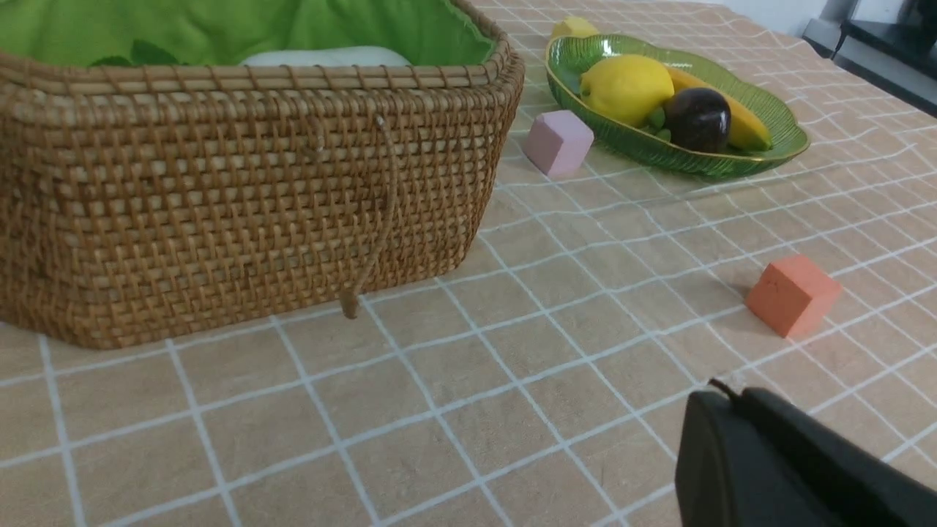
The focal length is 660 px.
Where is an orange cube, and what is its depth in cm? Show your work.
Location: (791, 294)
Opposite edges: (770, 326), (816, 265)
Span in pixels = √((816 − 770)² + (326 − 265)²) = 76 px
True span ≈ 4.9 cm
Depth = focal length × true span ÷ span in pixels = 660 × 4.9 ÷ 76 = 42.6 cm
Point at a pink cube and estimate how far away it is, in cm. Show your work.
Location: (558, 140)
Opposite edges: (540, 171), (574, 114)
Span in pixels = √((574 − 540)² + (171 − 114)²) = 66 px
True span ≈ 5.0 cm
Depth = focal length × true span ÷ span in pixels = 660 × 5.0 ÷ 66 = 50.0 cm
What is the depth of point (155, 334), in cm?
29.6
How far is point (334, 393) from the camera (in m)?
0.300
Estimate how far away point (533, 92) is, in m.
0.618
